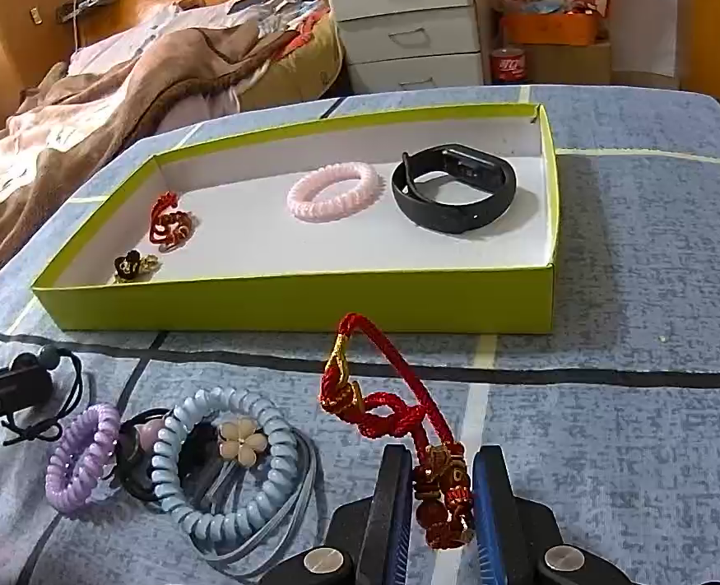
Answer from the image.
### Okay, how far behind the spot at pixel 618,187 does the spot at pixel 671,73 sit?
~116.0 centimetres

### Okay, how far behind the spot at pixel 161,494 does the spot at pixel 420,255 sit?
~7.6 centimetres

### Okay, how far behind the spot at pixel 694,126 does the spot at pixel 315,84 sit?
~99.0 centimetres

